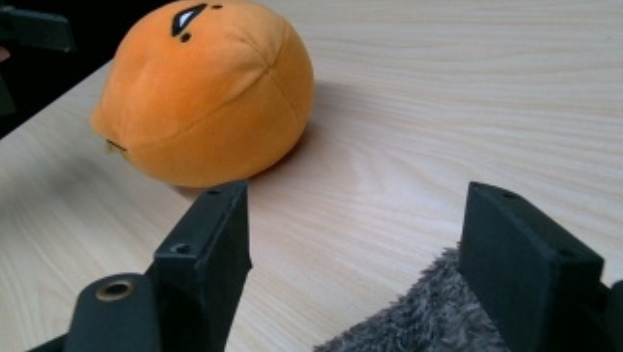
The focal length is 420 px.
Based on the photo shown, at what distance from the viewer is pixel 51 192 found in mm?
376

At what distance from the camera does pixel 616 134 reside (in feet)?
0.641

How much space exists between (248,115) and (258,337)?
4.38 inches

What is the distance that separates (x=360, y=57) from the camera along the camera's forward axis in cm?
33.8

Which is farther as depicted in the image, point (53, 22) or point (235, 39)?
point (53, 22)

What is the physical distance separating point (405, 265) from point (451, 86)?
0.134 metres

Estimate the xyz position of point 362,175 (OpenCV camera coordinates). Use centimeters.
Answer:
(2.9, -0.1, 24.1)

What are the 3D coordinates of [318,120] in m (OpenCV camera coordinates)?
(0.005, -0.039, 0.296)

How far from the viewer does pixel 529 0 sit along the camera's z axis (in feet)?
1.002

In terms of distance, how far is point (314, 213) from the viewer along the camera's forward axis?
23.3 cm

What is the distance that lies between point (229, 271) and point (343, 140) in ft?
0.635

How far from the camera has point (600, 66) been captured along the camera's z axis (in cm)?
23.1

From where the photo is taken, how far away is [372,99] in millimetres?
290

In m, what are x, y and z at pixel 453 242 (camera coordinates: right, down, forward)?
(0.064, 0.030, 0.188)

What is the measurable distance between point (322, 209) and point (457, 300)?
11.8 centimetres

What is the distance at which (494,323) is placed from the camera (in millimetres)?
93

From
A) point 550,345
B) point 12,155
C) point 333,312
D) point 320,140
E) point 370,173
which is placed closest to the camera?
point 550,345

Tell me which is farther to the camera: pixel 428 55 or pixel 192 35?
pixel 428 55

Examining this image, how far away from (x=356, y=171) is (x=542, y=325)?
17.9 cm

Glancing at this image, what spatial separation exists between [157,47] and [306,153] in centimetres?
10.8

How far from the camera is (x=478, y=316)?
105 millimetres

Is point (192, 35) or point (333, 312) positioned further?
point (192, 35)

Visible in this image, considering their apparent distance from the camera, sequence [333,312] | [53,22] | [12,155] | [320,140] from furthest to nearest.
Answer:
1. [12,155]
2. [53,22]
3. [320,140]
4. [333,312]
